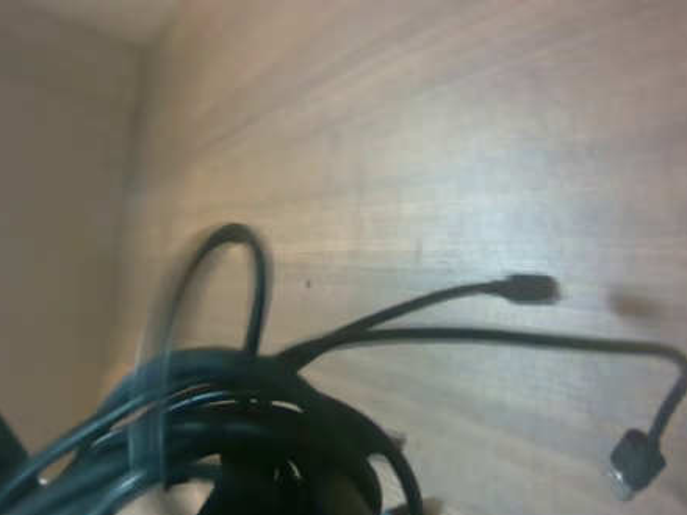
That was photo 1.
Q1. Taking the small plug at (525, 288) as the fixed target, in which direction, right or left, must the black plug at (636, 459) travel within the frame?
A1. left

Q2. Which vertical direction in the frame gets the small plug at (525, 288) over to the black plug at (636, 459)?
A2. down

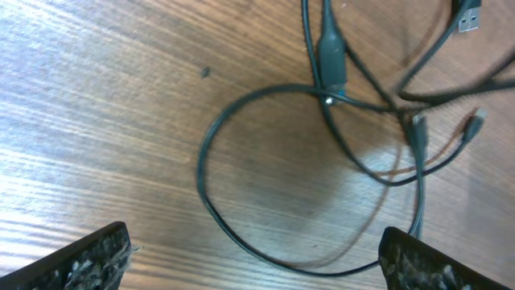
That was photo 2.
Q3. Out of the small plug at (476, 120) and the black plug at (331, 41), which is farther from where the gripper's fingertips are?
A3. the small plug

